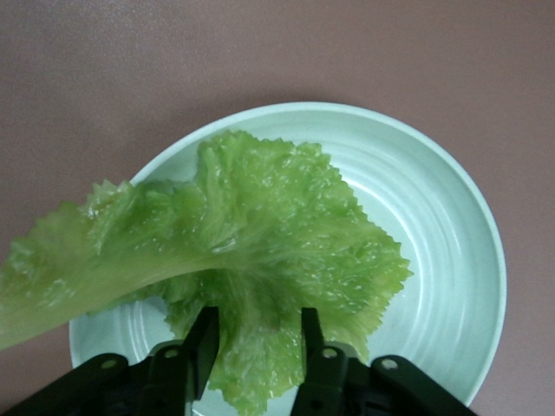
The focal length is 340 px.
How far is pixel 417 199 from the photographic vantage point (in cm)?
16.2

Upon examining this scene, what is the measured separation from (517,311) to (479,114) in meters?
0.122

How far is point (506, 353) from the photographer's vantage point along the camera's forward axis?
20.8cm

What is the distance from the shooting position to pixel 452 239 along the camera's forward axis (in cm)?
16.6

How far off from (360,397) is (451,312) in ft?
0.318

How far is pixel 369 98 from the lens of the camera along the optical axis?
0.534 ft

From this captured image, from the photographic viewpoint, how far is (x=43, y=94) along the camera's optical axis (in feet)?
0.456

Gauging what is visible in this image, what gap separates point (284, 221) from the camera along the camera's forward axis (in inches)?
5.45

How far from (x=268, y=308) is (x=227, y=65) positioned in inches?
4.24

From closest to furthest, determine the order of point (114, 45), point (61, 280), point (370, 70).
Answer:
point (61, 280), point (114, 45), point (370, 70)

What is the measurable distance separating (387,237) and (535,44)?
13.1cm

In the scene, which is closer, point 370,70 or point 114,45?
point 114,45

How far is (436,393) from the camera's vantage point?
0.317ft

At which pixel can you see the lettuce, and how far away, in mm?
(261, 242), 136 mm

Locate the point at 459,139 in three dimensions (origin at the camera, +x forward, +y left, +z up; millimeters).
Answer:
(175, -94, 38)

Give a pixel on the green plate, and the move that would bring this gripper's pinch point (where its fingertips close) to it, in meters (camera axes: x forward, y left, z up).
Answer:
(452, 250), offset (0.004, -0.097, 0.042)

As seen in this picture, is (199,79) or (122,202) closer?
(122,202)

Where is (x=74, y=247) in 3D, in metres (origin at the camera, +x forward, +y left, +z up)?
(0.112, 0.069, -0.012)

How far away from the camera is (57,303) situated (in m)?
0.109
